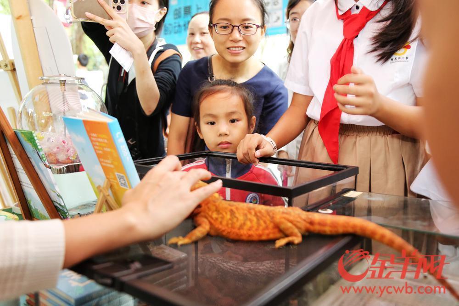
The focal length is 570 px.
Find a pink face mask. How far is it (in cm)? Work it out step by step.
Location: (141, 20)
Edges: (131, 4), (149, 32)
Size in pixels = sqrt((149 - 131)^2 + (32 - 4)^2) = 33 px
Physical size: about 10.9 cm
Depth = focal length * physical size / size in pixels = 570 * 10.9 / 33 = 188.3 cm
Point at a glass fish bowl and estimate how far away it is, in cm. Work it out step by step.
Location: (53, 112)
Edges: (48, 163), (68, 76)
Size in pixels = sqrt((68 - 48)^2 + (163 - 76)^2) = 89 px
Physical size: about 22.3 cm
Depth = focal length * physical size / size in pixels = 570 * 22.3 / 89 = 142.8 cm
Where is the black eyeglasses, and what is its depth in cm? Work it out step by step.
Location: (230, 27)
Edges: (209, 25), (260, 27)
Size in pixels = sqrt((260 - 209)^2 + (27 - 25)^2) = 51 px
Physical size: about 15.9 cm
Depth = focal length * physical size / size in pixels = 570 * 15.9 / 51 = 177.7 cm
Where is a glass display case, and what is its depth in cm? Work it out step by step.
Location: (268, 178)
Edges: (134, 162), (355, 186)
Size in pixels = sqrt((355 - 134)^2 + (186 - 162)^2) = 222 px
Physical size: about 46.8 cm
Depth = focal length * physical size / size in pixels = 570 * 46.8 / 222 = 120.2 cm
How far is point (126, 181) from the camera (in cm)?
105.9
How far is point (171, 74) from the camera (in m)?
1.87
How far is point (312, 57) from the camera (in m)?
1.52
